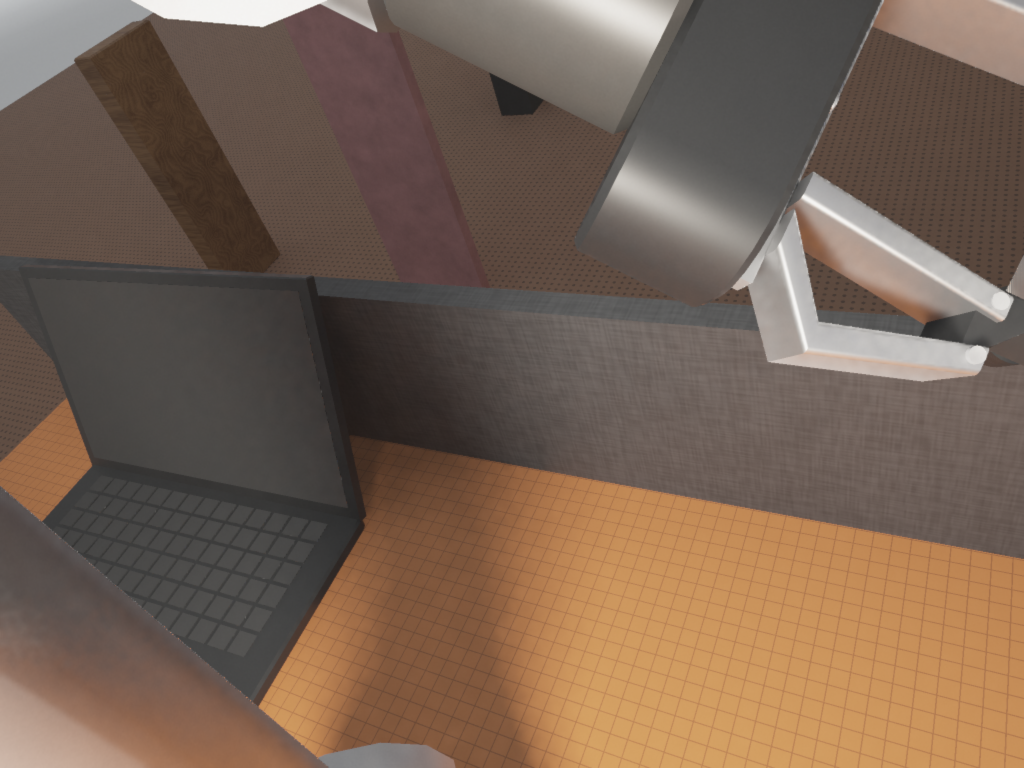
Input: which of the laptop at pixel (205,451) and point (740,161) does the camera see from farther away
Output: laptop at pixel (205,451)
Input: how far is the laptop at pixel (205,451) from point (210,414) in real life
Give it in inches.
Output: 1.6
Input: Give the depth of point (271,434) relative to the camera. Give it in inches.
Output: 23.8
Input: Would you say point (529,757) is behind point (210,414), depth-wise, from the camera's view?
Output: No.
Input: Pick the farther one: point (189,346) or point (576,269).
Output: point (576,269)
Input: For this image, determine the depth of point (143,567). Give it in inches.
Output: 24.6
